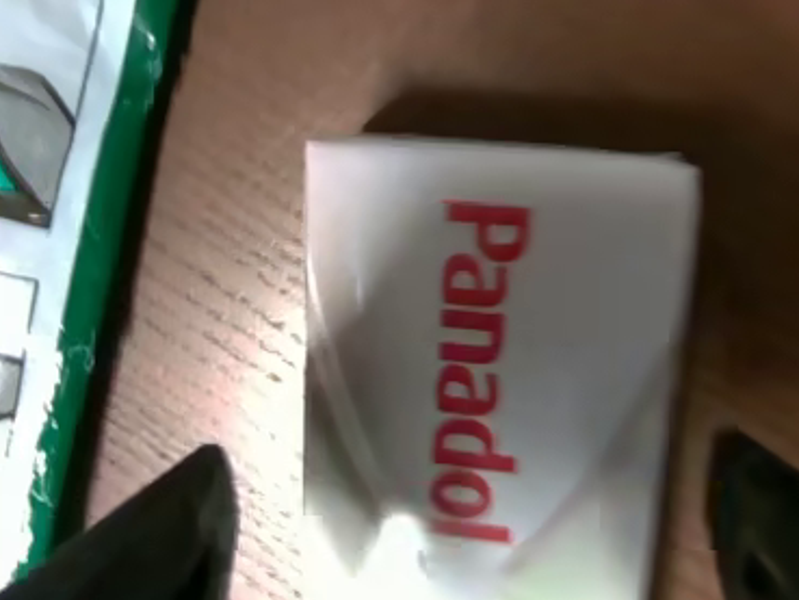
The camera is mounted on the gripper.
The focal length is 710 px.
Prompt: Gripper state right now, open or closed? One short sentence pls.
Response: The gripper is open.

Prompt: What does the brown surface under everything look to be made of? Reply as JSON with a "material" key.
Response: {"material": "wood"}

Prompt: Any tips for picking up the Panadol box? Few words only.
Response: Grip the sides gently, don't crush.

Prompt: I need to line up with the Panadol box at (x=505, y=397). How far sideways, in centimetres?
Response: That's 0.7 cm to the right.

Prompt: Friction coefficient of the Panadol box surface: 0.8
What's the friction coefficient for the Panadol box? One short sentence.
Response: The Panadol box's friction coefficient is 0.8.

